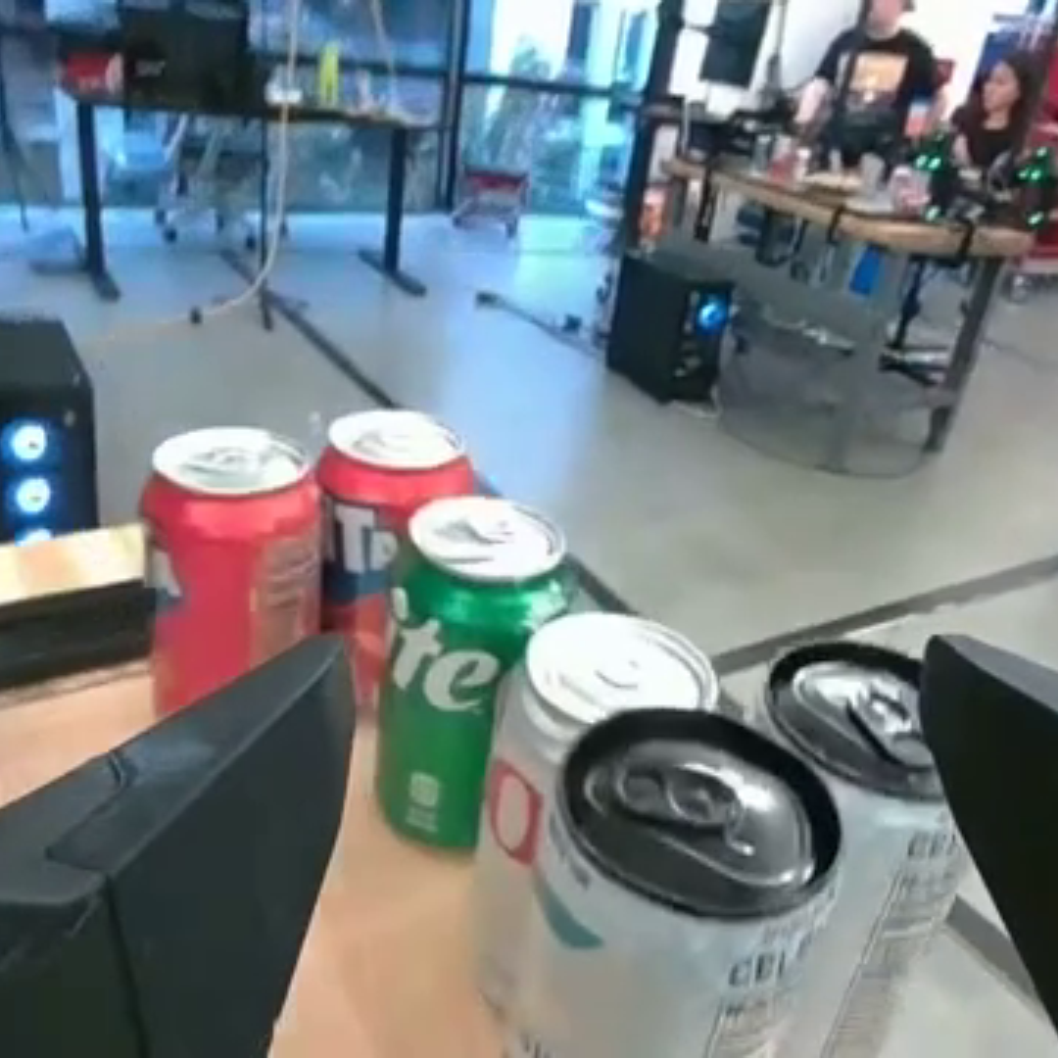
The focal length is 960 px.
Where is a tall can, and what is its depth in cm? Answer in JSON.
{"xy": [230, 495], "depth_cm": 32.6}
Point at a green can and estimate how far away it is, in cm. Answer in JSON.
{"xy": [477, 592], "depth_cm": 30.4}
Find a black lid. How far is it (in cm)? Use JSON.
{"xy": [700, 812], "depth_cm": 17.5}
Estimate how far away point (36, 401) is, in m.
1.848
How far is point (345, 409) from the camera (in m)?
3.205
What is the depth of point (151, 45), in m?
3.401
